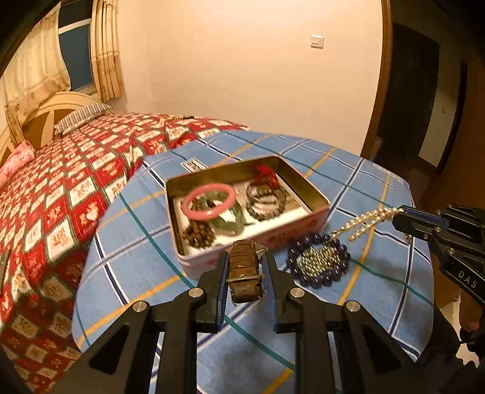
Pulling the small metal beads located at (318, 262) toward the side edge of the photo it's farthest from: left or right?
Left.
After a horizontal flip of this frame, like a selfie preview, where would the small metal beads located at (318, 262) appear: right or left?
Left.
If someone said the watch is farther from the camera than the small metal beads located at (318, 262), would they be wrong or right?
Wrong.
